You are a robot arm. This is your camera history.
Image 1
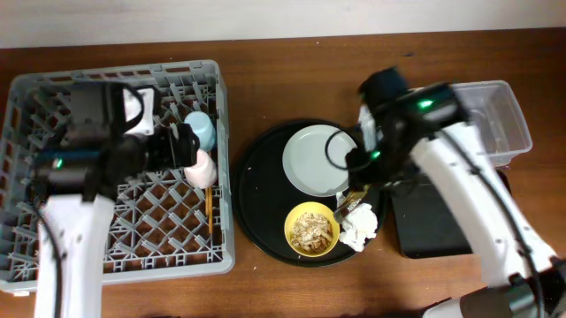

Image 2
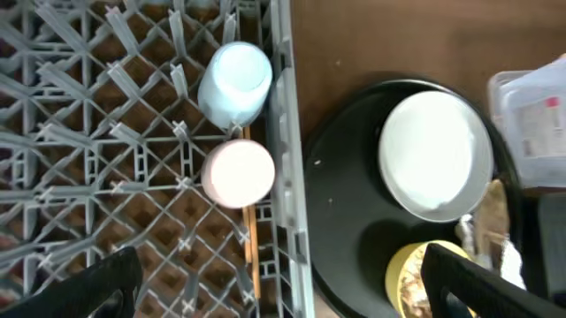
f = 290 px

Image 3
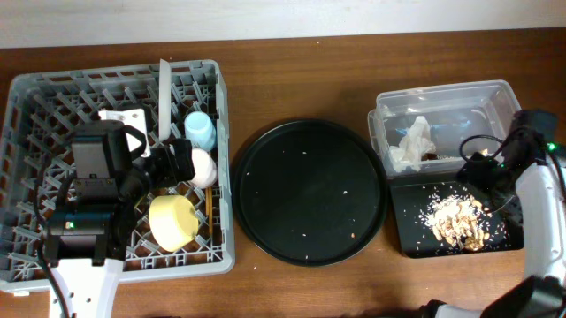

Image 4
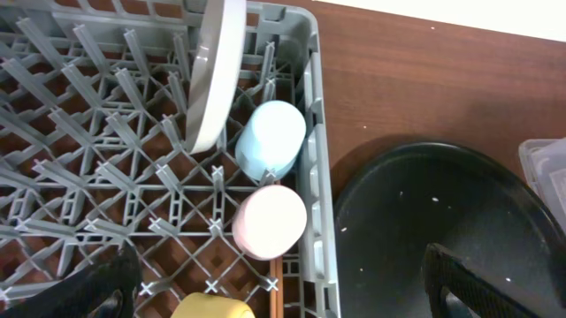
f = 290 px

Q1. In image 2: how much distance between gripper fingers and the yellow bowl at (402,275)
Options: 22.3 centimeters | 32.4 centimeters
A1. 32.4 centimeters

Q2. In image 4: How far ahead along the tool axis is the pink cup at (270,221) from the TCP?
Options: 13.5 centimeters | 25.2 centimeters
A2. 13.5 centimeters

